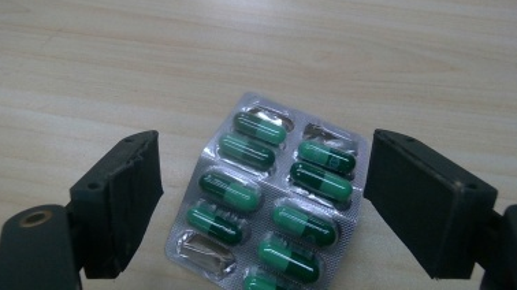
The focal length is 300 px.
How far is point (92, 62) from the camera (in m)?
0.146
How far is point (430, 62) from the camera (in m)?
0.144
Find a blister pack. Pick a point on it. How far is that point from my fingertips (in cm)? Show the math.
Where the fingertips would meet: pixel (259, 148), depth ≈ 11.2 cm
Blister pack: pixel (261, 231), depth ≈ 9.9 cm
Ahead = object depth − fingertip depth = 9.9 − 11.2 = -1.3 cm
Right of the fingertips ≈ 0.0 cm
Down from the fingertips ≈ 2.7 cm
Distance = √(ahead² + right² + down²) = √((-1.3)² + 0.0² + 2.7²) = 3.0 cm
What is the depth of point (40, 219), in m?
0.063
